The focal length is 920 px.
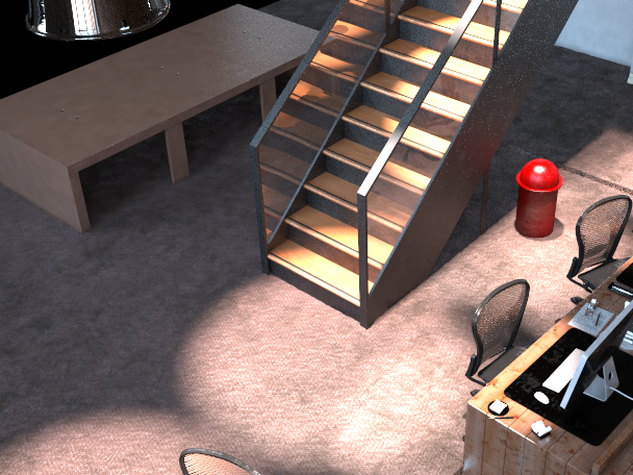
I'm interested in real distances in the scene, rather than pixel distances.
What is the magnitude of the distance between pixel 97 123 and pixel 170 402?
3.28 m

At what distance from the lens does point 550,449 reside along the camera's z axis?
17.7 ft

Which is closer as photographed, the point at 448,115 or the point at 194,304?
the point at 448,115

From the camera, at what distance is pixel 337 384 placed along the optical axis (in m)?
6.95

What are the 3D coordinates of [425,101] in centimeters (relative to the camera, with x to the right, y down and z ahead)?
(82, -102, 690)

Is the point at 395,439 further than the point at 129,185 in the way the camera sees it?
No

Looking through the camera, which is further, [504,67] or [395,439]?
[504,67]

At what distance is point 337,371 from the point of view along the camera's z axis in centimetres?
706

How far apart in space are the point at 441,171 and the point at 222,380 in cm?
240

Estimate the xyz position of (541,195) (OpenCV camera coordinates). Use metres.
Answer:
(1.99, -0.37, 8.09)

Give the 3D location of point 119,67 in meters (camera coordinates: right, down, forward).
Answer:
(-2.11, -1.82, 9.99)

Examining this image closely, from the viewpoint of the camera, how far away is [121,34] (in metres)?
2.78

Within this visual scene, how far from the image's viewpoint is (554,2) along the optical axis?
25.6ft

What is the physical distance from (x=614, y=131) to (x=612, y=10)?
1970 mm

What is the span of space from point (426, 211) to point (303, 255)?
116 cm

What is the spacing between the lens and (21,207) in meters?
9.15

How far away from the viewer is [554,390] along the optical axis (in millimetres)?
5744

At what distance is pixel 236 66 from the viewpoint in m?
9.89

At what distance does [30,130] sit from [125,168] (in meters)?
1.12

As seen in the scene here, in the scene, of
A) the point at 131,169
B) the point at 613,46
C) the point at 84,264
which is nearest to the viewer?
the point at 84,264

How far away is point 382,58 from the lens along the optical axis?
8163 mm

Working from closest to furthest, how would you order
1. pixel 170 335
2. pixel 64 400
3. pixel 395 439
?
pixel 395 439 < pixel 64 400 < pixel 170 335

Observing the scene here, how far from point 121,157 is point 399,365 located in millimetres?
4276
